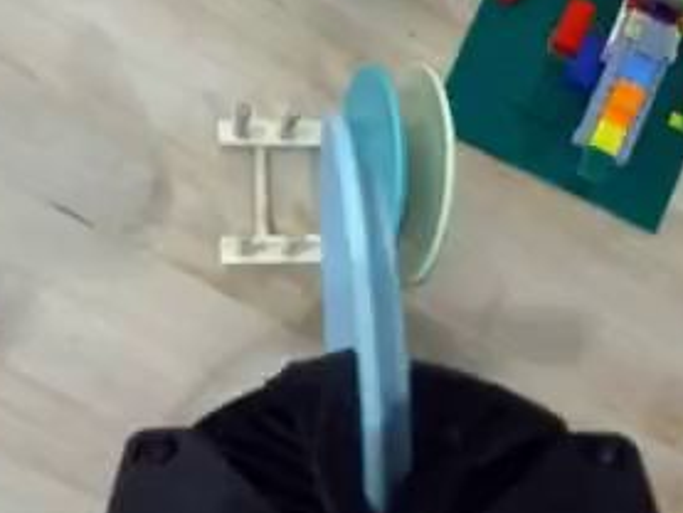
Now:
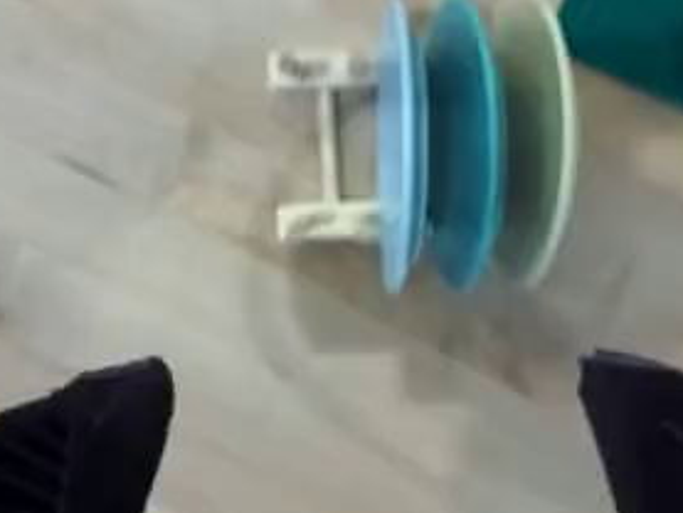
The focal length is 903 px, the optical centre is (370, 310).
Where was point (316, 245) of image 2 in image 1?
[253, 269]
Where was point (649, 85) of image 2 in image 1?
[504, 156]
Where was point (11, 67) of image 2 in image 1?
[9, 129]
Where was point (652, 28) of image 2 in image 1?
[503, 115]
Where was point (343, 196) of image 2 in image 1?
[272, 232]
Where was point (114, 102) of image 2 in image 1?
[93, 158]
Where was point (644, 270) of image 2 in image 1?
[510, 295]
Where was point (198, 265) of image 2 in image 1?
[156, 289]
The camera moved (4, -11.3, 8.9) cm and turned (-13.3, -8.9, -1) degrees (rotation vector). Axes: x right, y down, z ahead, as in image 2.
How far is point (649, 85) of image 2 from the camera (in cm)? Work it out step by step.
Same point in image 1: (504, 156)
Lens distortion: small
With the camera's turn undone = (504, 156) rotated by (13.3, 8.9, 1) degrees = (673, -80)
Disparity in y = -80 - 85 = -165 px
Pixels from centre = -80 - 310 = -390 px
Depth = (focal length × move down - pixels from centre × move ahead) / disparity = (903 × (-11.3) - (-390) × 8.9) / (-165) = (-10203.9 - (-3471)) / (-165) = -6732.9 / (-165) = 40.8 cm
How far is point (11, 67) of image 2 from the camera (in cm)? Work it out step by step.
Same point in image 1: (9, 129)
Lens distortion: small
With the camera's turn undone = (9, 129) rotated by (13.3, 8.9, 1) degrees = (148, -94)
Disparity in y = -94 - 67 = -161 px
Pixels from centre = -94 - 310 = -404 px
Depth = (focal length × move down - pixels from centre × move ahead) / disparity = (903 × (-11.3) - (-404) × 8.9) / (-161) = (-10203.9 - (-3595.6)) / (-161) = -6608.3 / (-161) = 41.0 cm
